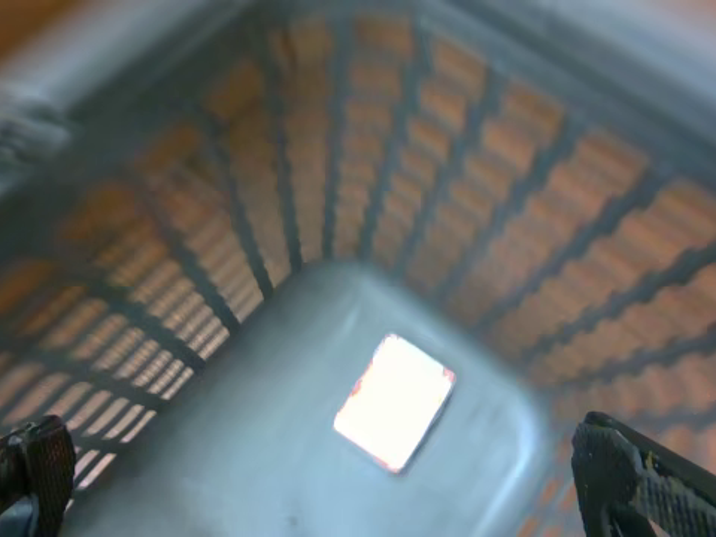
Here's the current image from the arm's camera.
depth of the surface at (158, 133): 176 millimetres
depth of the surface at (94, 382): 237 millimetres
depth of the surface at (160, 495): 305 millimetres
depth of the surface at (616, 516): 77 millimetres
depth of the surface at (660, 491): 68 millimetres
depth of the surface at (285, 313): 354 millimetres
